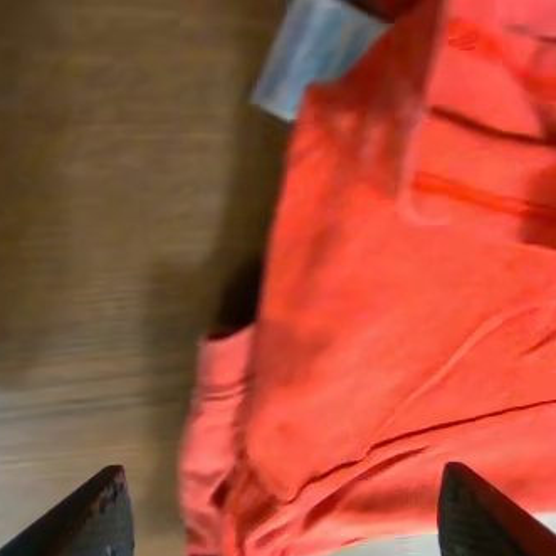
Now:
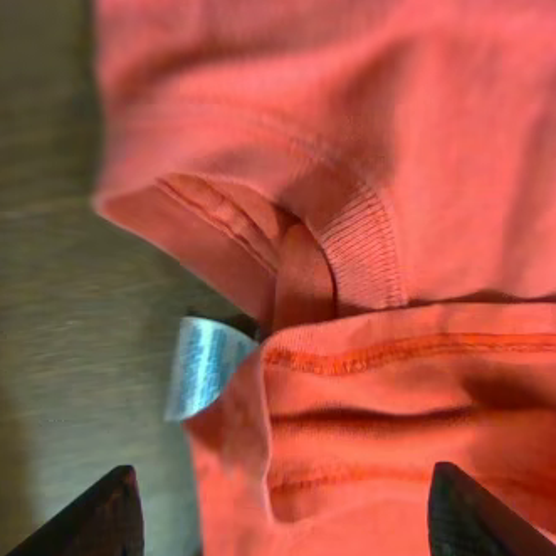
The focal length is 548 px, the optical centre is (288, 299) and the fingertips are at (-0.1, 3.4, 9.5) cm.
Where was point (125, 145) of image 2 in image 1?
out of view
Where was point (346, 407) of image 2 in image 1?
[461, 112]
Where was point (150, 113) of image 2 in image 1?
out of view
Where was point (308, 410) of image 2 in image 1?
[432, 103]
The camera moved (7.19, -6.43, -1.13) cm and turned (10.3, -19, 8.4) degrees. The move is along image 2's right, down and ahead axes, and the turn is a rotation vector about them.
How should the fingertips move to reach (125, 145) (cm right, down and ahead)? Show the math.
In image 1: out of view, so can't triangulate
Depth by eye ~ 13.5 cm
Right of the camera = (x - centre x) * depth / focal length = (125 - 288) * 13.5 / 548 = -4.0 cm
Down from the camera = (y - centre y) * depth / focal length = (145 - 299) * 13.5 / 548 = -3.8 cm
From the fingertips = (right, down, depth) - fingertips = (-4.0, -3.8, 13.5) - (-0.1, 3.4, 9.5) = (-3.9, -7.2, 4.0) cm
Would the fingertips close on that exact spot? no
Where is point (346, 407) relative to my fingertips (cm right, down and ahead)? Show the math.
In image 1: (461, 112)
Lens distortion: small
Corrected for the turn = (461, 112) rotated by (-10.3, 19, -8.4) degrees = (649, 156)
Shift in x = 649 - 346 = 303 px
Pixels from centre = 649 - 288 = 361 px
Depth = (focal length * move right - pixels from centre * move ahead) / shift = (548 * 7.19 - 361 * (-1.13)) / 303 = (3940.12 - (-407.93)) / 303 = 4348.05 / 303 = 14.4 cm
Right of the camera = (x - centre x) * depth / focal length = (346 - 288) * 14.4 / 548 = 1.5 cm
Down from the camera = (y - centre y) * depth / focal length = (407 - 299) * 14.4 / 548 = 2.8 cm
From the fingertips = (right, down, depth) - fingertips = (1.5, 2.8, 14.4) - (-0.1, 3.4, 9.5) = (1.6, -0.6, 4.9) cm
Would the fingertips close on that exact spot? no
